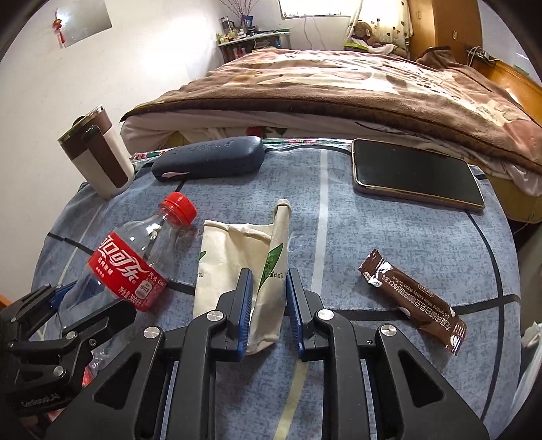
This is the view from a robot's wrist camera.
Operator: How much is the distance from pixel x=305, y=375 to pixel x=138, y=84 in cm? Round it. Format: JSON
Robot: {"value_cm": 168}
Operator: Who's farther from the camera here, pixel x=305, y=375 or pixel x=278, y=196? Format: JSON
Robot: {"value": "pixel x=278, y=196"}
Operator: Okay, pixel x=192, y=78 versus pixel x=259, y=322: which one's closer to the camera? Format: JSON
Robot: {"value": "pixel x=259, y=322"}
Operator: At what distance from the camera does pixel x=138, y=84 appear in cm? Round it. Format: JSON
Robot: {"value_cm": 101}
